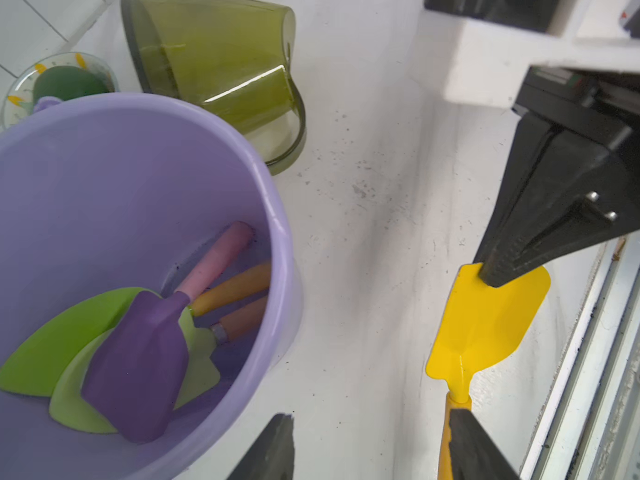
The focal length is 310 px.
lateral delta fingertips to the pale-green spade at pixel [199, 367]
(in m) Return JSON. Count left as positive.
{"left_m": 0.126}
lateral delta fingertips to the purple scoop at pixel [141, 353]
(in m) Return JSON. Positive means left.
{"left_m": 0.149}
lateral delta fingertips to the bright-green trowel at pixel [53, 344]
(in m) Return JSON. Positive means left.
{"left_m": 0.197}
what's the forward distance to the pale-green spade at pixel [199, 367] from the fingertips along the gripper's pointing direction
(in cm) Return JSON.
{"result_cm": 11.6}
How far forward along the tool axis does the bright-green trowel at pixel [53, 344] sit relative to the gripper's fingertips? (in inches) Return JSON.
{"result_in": 3.6}
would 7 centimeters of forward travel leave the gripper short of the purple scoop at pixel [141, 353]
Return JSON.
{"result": true}
